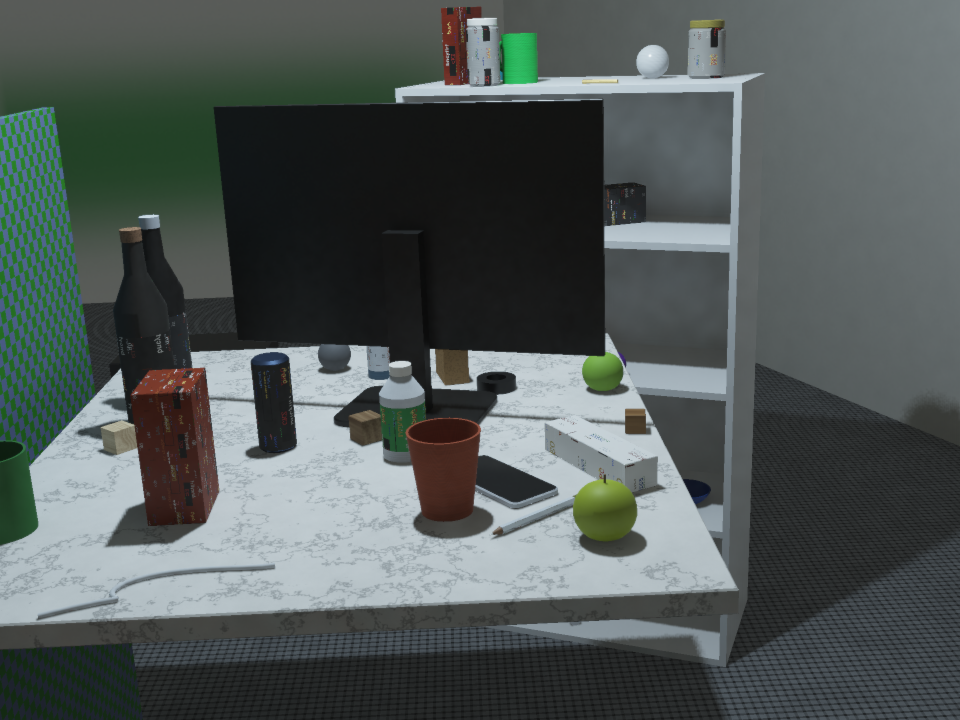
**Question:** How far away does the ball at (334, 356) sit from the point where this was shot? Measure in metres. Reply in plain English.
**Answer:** 1.90 meters or so.

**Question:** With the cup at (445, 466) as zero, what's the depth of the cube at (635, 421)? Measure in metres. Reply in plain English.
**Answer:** The cube at (635, 421) sits 0.28 meters further back.

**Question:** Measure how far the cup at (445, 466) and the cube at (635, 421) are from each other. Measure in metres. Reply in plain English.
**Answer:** Around 0.38 meters, point to point.

